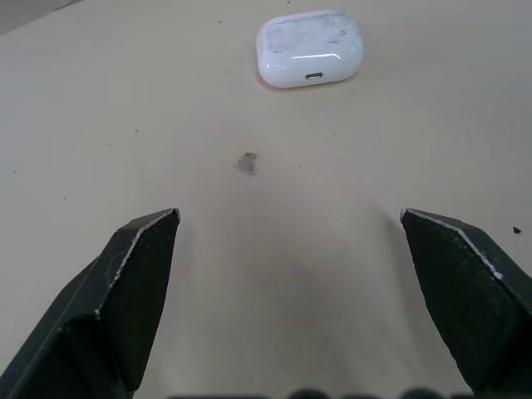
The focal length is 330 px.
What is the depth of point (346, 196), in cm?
12.2
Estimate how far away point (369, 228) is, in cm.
11.5
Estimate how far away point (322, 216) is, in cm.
11.8
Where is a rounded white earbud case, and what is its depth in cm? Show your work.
Location: (307, 49)
Opposite edges: (258, 57), (360, 40)
Span in the image = √((360 − 258)² + (57 − 40)²) = 103 px
Physical span ≈ 4.8 cm
Distance = focal length × physical span ÷ span in the image = 330 × 4.8 ÷ 103 = 15.4 cm
